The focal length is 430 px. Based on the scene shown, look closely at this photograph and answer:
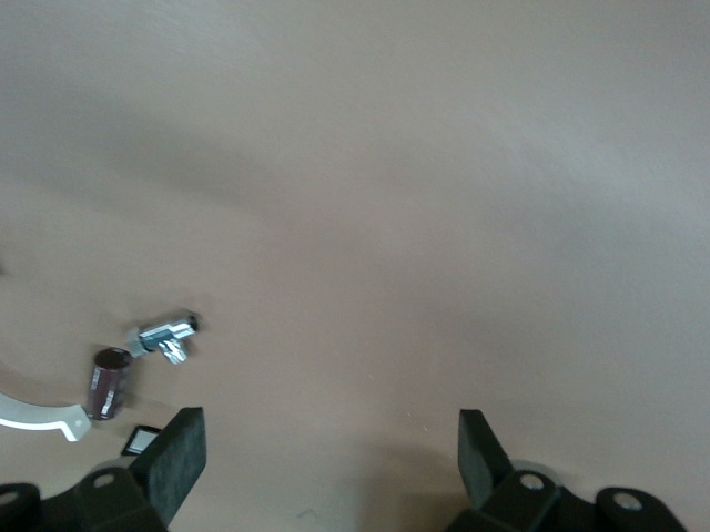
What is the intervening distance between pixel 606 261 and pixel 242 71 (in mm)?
330

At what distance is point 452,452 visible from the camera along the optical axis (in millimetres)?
448

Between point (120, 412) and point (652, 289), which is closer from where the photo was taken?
point (652, 289)

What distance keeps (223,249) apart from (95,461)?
11.10 inches

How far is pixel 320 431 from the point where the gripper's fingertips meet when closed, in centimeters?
28.8

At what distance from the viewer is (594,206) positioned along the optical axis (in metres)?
0.348

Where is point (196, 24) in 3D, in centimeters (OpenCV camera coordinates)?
(-11.1, -16.8, 29.2)

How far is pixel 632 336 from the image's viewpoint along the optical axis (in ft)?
1.304

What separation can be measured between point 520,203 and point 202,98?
25.6cm

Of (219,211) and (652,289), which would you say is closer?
(219,211)

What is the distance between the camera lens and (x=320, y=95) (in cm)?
31.1

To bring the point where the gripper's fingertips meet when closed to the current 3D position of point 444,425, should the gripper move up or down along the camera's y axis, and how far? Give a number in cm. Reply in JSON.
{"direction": "down", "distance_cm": 9.4}

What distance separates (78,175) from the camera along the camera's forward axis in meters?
0.329

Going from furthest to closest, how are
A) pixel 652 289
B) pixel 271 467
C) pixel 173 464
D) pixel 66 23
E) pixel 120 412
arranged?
pixel 271 467 > pixel 120 412 > pixel 652 289 > pixel 66 23 > pixel 173 464

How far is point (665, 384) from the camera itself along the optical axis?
1.377 ft

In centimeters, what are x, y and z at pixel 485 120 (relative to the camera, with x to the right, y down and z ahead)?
(9.5, -11.3, 32.0)

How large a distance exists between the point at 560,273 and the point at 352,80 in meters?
0.235

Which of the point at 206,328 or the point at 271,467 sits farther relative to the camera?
the point at 271,467

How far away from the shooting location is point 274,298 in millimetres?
373

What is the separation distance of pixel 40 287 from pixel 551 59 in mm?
446

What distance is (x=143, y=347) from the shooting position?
0.367 meters

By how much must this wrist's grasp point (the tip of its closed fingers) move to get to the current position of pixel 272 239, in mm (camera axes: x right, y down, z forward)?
(-60, -88, 189)

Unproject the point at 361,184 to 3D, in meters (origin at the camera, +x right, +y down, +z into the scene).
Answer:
(0.002, -0.068, 0.337)

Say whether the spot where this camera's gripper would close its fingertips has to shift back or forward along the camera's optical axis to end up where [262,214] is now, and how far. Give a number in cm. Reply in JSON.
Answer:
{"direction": "forward", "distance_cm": 18.0}

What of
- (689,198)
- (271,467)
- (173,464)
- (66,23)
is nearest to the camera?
(173,464)

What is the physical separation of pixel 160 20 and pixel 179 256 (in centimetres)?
17.3

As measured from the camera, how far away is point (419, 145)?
0.326 meters
